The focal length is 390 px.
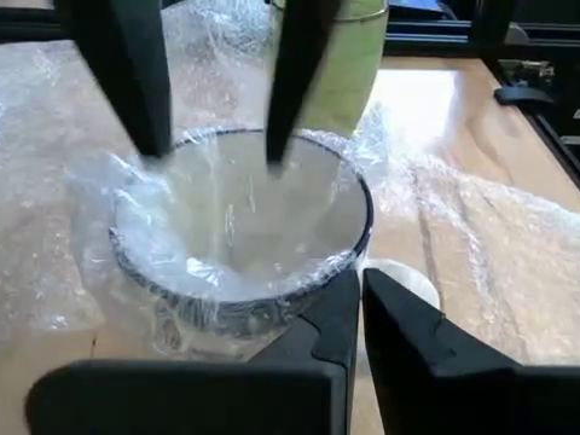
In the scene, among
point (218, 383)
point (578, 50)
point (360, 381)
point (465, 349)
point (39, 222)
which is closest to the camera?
point (218, 383)

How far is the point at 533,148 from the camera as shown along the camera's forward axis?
33.7cm

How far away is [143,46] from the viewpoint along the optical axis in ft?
0.33

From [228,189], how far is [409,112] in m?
0.29

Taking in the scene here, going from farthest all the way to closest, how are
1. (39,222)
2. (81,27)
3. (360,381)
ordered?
(39,222)
(360,381)
(81,27)

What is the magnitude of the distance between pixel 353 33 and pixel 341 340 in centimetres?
28.1

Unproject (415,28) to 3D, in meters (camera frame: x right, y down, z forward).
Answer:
(0.169, -0.255, 0.514)

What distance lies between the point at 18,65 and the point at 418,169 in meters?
0.47

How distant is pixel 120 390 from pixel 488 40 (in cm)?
57.0

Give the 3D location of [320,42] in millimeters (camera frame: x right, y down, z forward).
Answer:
(8, -43, 96)

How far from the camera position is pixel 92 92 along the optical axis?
42.8cm

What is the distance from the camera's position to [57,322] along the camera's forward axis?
0.23 m

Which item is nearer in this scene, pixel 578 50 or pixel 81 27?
pixel 81 27

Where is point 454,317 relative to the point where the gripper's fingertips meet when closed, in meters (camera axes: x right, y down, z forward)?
(0.076, 0.038, 0.111)

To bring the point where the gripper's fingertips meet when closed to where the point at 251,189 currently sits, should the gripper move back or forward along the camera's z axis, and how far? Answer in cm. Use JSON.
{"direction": "forward", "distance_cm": 5.5}

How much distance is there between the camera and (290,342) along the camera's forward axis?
64 mm

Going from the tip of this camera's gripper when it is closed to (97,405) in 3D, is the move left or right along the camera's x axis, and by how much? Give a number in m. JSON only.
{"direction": "left", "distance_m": 0.037}

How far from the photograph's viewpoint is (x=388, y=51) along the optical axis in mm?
495

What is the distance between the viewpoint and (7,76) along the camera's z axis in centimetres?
45.7

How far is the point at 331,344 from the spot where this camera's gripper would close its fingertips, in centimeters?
4.7

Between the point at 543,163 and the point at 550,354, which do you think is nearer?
the point at 550,354

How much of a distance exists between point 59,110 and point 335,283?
409mm

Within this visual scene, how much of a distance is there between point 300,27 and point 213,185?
8.2 cm

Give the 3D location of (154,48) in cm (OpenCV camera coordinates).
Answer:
(-3.4, -4.3, 10.2)

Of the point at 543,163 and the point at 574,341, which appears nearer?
the point at 574,341

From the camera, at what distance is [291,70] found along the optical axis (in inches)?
4.01

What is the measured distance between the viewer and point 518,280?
0.769ft
